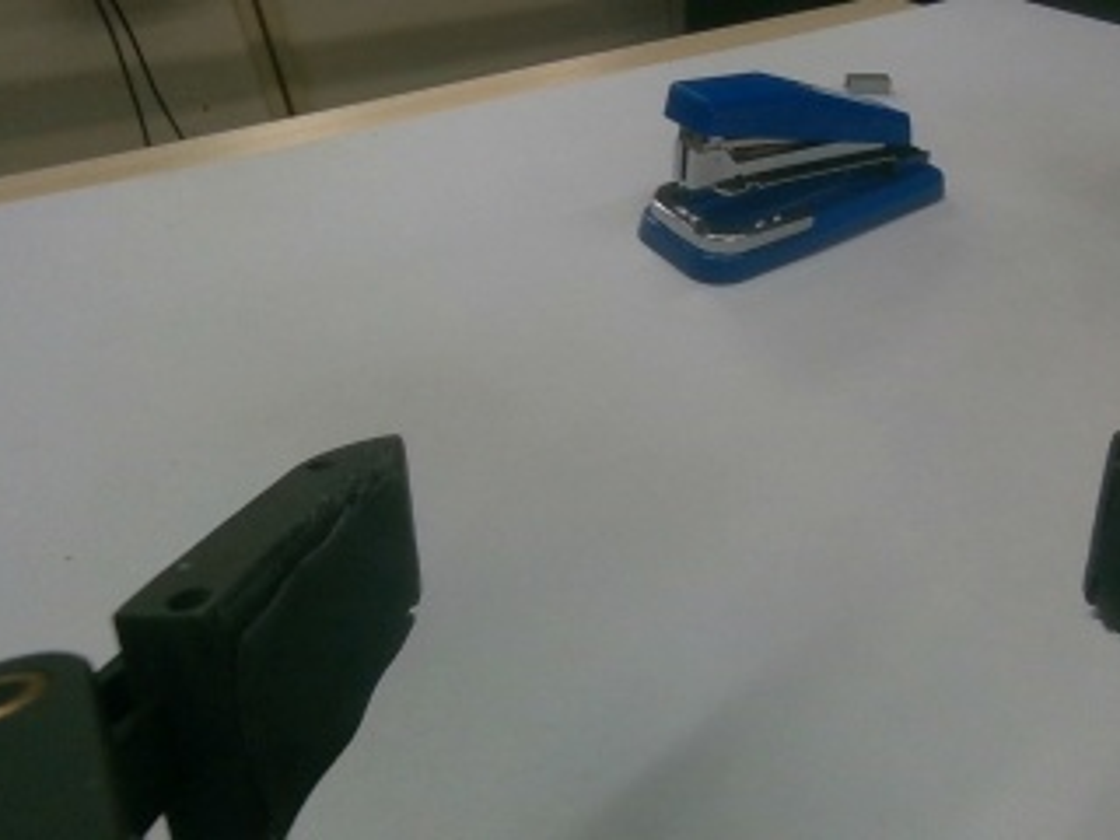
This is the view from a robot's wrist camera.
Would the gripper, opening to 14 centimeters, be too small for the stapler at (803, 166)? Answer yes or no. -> No.
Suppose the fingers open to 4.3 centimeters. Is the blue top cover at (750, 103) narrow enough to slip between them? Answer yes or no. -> Yes.
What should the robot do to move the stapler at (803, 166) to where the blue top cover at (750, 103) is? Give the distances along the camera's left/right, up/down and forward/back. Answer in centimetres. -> 2 centimeters left, 1 centimeter up and 3 centimeters back.
